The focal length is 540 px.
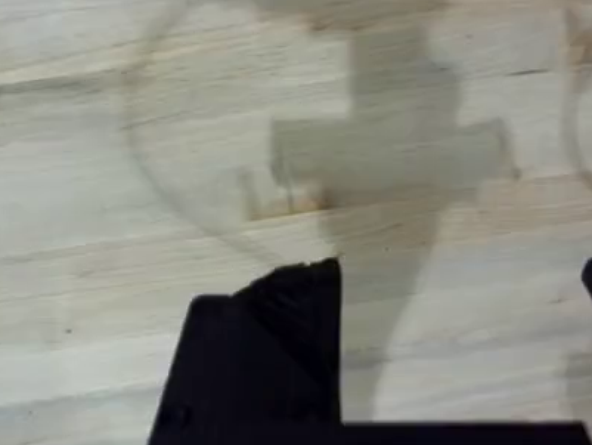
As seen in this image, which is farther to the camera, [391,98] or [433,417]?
[433,417]

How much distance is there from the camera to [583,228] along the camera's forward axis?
469 mm

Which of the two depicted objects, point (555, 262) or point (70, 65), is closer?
point (70, 65)

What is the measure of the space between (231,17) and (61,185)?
0.20 meters

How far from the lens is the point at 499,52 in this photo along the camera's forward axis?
1.419 feet

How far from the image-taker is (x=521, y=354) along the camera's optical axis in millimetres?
501

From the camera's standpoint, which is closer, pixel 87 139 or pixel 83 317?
pixel 87 139

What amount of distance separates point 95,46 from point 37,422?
1.138 feet

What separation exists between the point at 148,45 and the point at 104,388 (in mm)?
309

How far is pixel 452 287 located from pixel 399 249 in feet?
0.21

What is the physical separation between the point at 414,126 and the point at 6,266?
0.37 m

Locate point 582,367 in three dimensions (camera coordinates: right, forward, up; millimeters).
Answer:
(281, 504, -142)

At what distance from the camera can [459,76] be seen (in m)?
0.44

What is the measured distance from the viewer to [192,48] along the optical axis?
0.44m

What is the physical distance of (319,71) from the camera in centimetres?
43.9

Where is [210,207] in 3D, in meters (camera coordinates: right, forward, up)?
(-0.072, 0.469, 0.013)

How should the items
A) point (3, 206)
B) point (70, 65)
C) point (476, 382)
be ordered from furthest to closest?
point (476, 382), point (3, 206), point (70, 65)

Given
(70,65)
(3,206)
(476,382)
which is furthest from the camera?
(476,382)

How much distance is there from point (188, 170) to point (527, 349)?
1.169 ft

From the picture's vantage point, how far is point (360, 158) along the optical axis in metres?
0.46

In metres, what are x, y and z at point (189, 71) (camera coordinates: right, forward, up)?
(-0.084, 0.441, 0.120)

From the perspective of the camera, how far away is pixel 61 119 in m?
0.45

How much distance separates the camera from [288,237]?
0.47 metres
